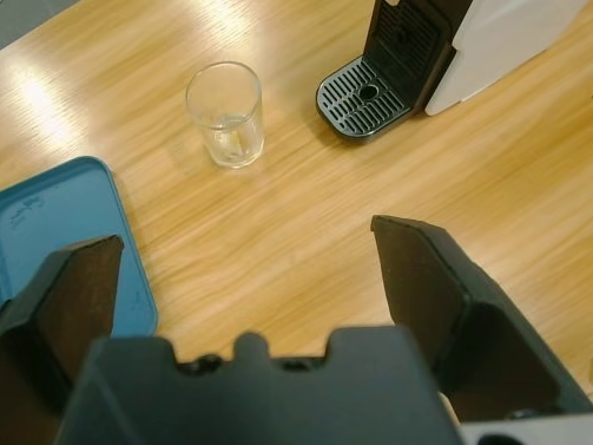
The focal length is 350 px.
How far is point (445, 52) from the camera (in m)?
0.288
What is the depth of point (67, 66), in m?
0.457
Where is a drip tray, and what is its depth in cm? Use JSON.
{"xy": [358, 103], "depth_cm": 37.1}
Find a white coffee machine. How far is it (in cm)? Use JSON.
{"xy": [458, 19], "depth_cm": 25.8}
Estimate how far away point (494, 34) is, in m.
0.284
